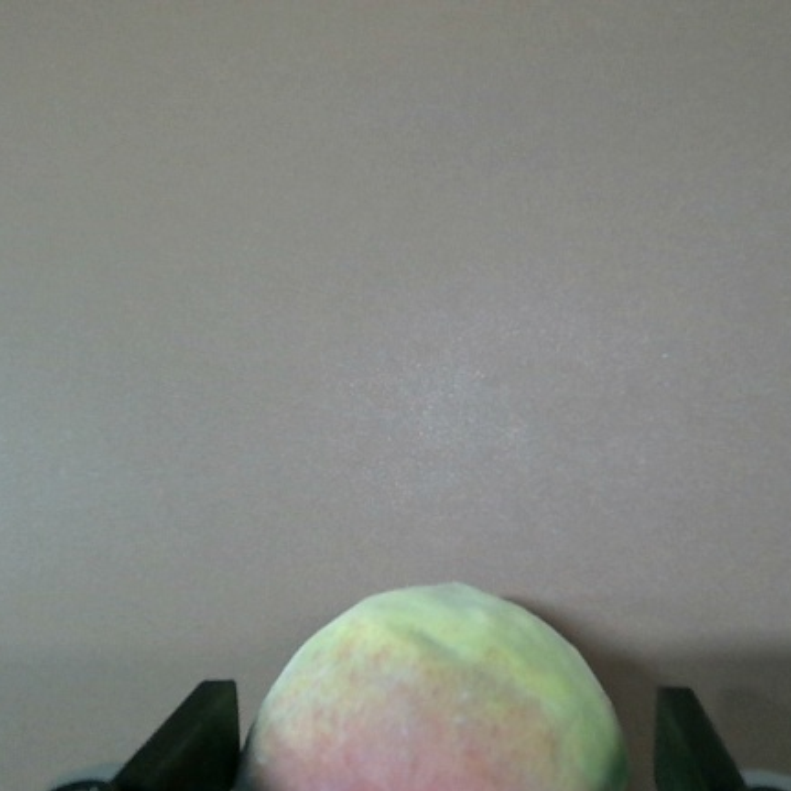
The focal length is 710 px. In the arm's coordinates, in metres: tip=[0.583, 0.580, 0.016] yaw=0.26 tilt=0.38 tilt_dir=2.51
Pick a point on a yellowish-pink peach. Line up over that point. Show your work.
Yellowish-pink peach: pixel (433, 733)
Spot straight below the gripper: (454, 700)
Offset right in the image ~ 0.009 m (measured in the arm's xy plane; from this camera angle, the point appears left of the landing spot)
Offset up in the image ~ 0.003 m
Image right, in the arm's axes = (cos(yaw), sin(yaw)) = (cos(0.26), sin(0.26)) = (0.966, 0.257)
Image up, in the arm's axes = (-sin(yaw), cos(yaw)) = (-0.257, 0.966)
Move = offset right * image right + offset up * image up = 0.009 * (0.966, 0.257) + 0.003 * (-0.257, 0.966) = (0.008, 0.005) m
Goal = tip + move = (0.583, 0.580) + (0.008, 0.005) = (0.591, 0.585) m
Distance to move = sqrt(0.008**2 + 0.005**2) = 0.009 m
Lined up already (within 0.02 m)? 0.009 < 0.02, so yes
